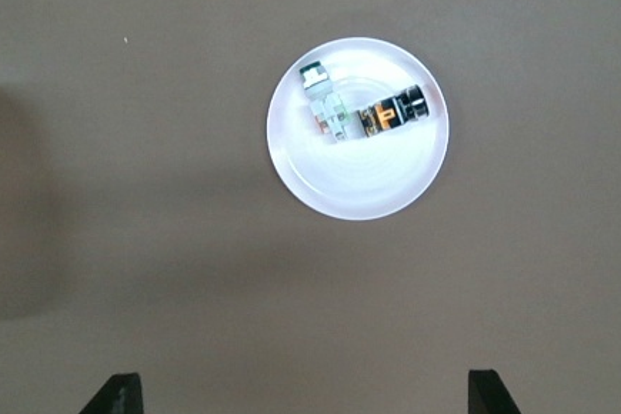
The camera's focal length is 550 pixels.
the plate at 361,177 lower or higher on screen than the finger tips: higher
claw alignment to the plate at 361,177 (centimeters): right by 3.6, up by 1.4
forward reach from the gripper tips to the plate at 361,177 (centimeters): 42.2
